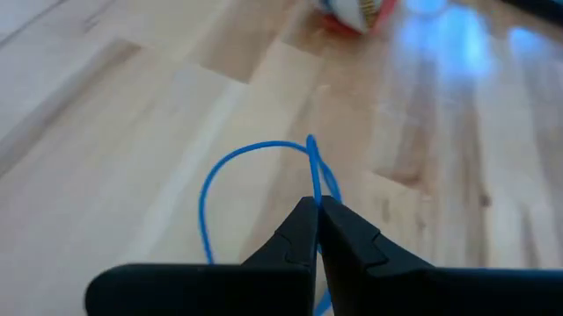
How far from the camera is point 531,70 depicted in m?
0.273

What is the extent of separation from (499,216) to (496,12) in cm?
26.4

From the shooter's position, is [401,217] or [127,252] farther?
[401,217]

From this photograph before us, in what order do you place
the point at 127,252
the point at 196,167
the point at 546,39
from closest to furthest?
1. the point at 127,252
2. the point at 196,167
3. the point at 546,39

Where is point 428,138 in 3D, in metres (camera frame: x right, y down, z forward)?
(0.101, -0.016, 0.196)

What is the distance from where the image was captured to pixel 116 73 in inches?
6.43

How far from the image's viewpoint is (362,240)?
6.7 centimetres

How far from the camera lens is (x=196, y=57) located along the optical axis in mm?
183

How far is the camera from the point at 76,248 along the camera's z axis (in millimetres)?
117

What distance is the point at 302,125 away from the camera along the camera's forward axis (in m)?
0.176

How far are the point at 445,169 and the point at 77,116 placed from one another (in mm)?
218

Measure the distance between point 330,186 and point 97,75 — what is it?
0.480ft

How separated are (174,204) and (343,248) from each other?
9.5 centimetres

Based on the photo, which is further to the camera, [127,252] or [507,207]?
[507,207]

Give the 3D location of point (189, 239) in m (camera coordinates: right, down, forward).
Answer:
(-0.043, 0.036, 0.130)

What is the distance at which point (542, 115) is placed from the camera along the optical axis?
0.788 ft

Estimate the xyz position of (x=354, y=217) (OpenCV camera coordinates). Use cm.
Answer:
(2.0, 1.6, 8.2)

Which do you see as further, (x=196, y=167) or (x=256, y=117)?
(x=256, y=117)

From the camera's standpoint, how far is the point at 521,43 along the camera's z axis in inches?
11.57

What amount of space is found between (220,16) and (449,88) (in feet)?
0.619

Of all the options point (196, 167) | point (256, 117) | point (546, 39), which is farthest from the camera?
point (546, 39)

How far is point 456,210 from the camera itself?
0.172 metres

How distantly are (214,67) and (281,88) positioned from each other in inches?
1.77
